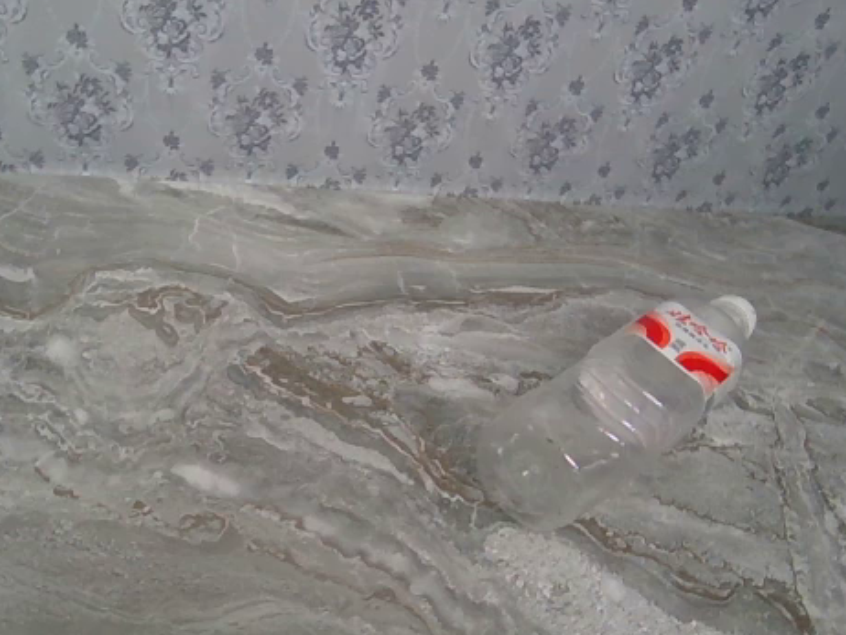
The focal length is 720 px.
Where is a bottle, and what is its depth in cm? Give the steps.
Position in the image: (575, 438)
Edge pixels: (586, 355), (659, 454)
Size in pixels = √((659 − 586)² + (454 − 355)²) = 123 px
Actual size ≈ 5.9 cm
Depth = focal length × actual size ÷ size in pixels = 720 × 5.9 ÷ 123 = 34.5 cm
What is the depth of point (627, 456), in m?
0.324
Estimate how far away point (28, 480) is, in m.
0.322
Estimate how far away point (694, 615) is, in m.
0.338
